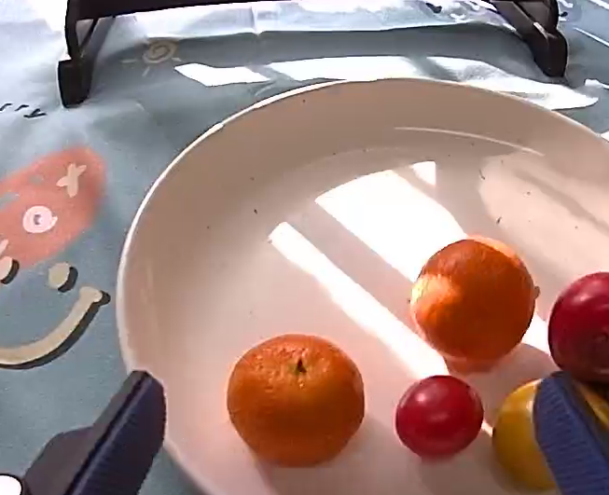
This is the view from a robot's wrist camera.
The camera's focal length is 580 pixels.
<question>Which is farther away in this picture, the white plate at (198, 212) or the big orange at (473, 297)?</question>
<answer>The white plate.</answer>
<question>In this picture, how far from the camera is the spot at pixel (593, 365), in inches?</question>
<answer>About 6.6 inches.</answer>
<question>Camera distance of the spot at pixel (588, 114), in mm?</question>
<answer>About 348 millimeters.</answer>
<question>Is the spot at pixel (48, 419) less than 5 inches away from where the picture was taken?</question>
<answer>No.</answer>
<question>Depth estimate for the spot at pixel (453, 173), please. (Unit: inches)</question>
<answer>About 11.4 inches.</answer>
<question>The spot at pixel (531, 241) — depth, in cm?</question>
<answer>About 25.9 centimeters.</answer>
